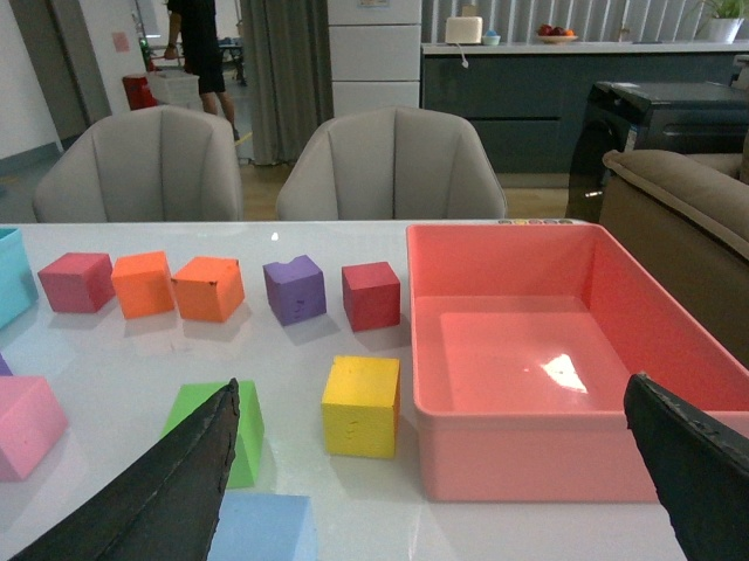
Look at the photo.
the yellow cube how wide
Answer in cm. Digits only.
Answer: 6.1
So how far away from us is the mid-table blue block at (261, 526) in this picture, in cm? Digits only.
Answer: 28.1
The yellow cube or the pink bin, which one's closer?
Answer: yellow cube
